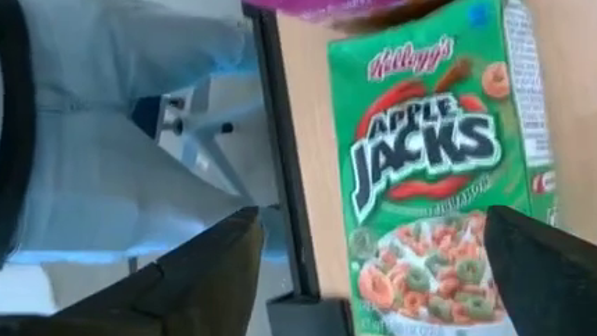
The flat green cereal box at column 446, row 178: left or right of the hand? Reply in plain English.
Measured against the claw, the flat green cereal box at column 446, row 178 lies right.

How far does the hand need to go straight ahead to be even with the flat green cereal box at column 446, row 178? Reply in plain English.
Along the gripper's pointing direction, the flat green cereal box at column 446, row 178 lies ahead of the fingertips by 0.041 metres.

